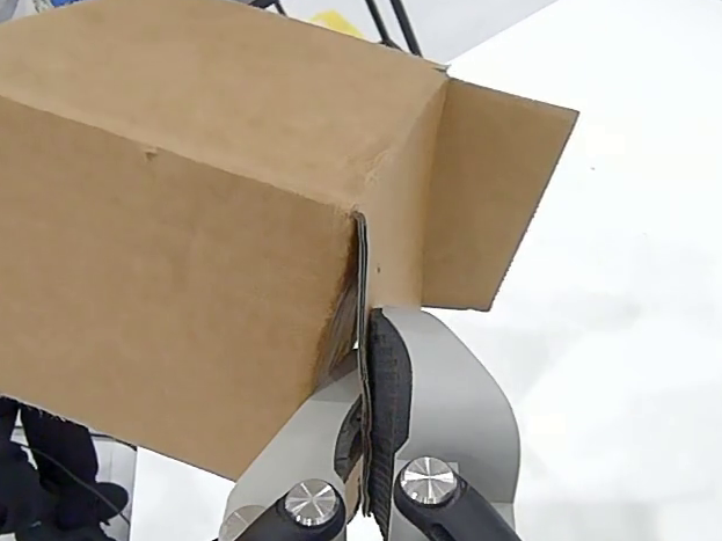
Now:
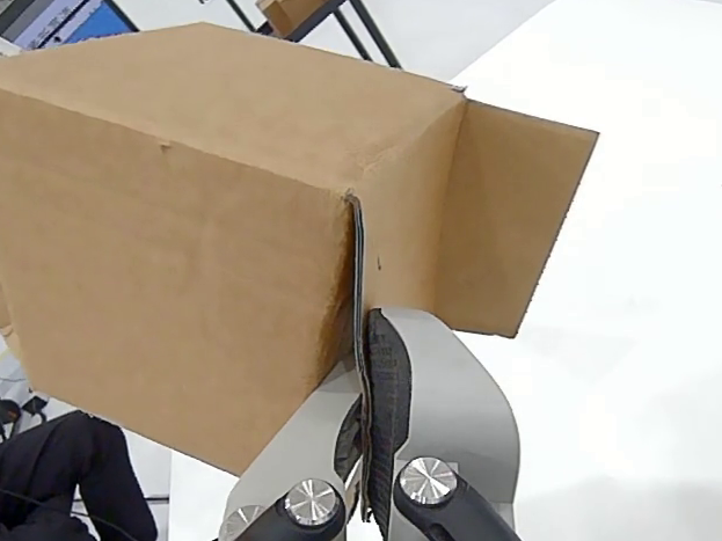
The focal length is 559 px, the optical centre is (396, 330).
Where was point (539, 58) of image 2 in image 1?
[569, 40]
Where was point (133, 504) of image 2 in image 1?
[76, 438]
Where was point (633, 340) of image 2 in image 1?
[646, 337]
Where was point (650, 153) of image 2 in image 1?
[678, 154]
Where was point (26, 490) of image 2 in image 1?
out of view
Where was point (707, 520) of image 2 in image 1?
[707, 523]
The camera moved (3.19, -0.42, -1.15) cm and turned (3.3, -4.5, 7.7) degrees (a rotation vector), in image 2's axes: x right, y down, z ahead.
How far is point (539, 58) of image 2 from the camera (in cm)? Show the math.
Match in image 1: (569, 40)
Lens distortion: too large to triangulate
Depth by eye ≈ 55.1 cm
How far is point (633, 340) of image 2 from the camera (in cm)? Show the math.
Match in image 1: (646, 337)
Lens distortion: small
With the camera's turn undone = (646, 337) rotated by (-3.3, 4.5, -7.7) degrees = (702, 332)
Parallax in x = 702 − 633 = 69 px
Pixels from centre = 702 − 396 = 306 px
Depth = (focal length × move right − pixels from centre × move ahead) / parallax = (559 × 3.19 − 306 × (-1.15)) / 69 = (1783.21 − (-351.9)) / 69 = 2135.11 / 69 = 30.9 cm
